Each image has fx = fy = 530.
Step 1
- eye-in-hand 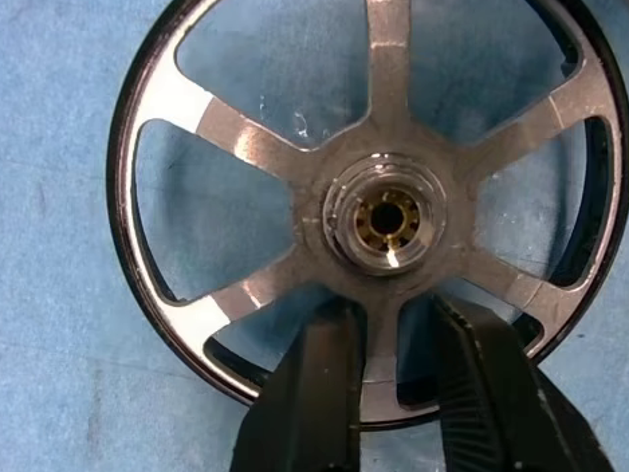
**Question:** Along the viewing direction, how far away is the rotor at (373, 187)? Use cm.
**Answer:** 8.9 cm

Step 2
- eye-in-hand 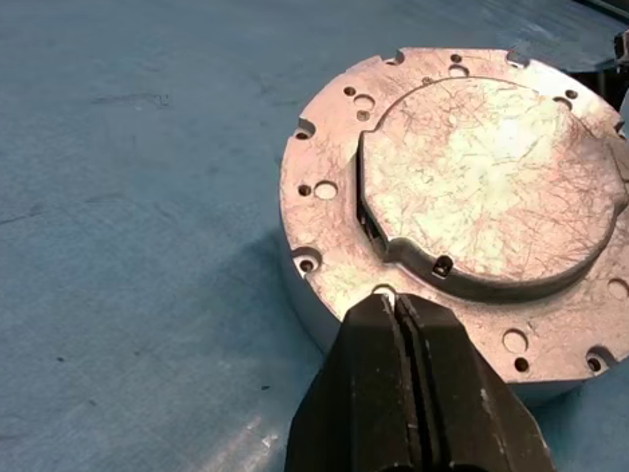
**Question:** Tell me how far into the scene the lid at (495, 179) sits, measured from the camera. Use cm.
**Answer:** 12.2 cm

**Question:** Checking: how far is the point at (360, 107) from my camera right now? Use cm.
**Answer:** 14.1 cm

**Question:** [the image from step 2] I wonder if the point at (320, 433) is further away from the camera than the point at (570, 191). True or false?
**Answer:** false

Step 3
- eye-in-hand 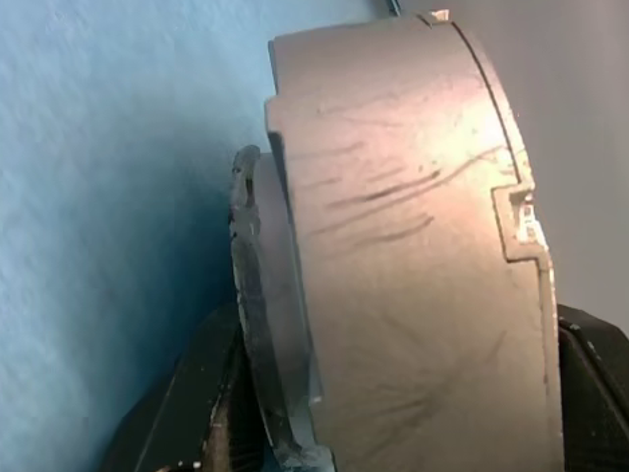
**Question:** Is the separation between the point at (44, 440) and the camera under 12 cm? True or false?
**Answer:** true

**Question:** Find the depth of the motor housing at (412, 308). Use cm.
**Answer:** 6.2 cm

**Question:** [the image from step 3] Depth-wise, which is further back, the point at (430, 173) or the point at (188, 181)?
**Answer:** the point at (188, 181)

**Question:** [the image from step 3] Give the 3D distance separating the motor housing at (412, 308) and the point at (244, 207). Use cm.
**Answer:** 3.0 cm

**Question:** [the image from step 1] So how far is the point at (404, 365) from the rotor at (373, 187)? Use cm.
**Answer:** 3.8 cm

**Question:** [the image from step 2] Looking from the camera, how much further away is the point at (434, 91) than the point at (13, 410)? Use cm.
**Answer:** 3.8 cm

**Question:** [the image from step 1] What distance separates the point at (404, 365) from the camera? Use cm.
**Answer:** 10.3 cm

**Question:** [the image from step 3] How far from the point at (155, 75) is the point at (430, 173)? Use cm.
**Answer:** 7.4 cm

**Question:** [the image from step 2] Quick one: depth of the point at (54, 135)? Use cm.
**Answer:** 16.8 cm

